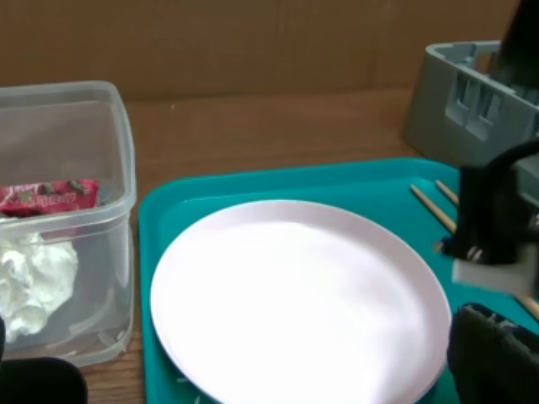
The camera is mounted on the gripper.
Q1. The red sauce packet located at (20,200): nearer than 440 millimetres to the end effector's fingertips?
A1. Yes

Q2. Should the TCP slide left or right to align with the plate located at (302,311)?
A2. Right

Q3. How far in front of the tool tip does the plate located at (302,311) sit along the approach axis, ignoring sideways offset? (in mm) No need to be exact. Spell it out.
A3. One hundred fifty-seven millimetres

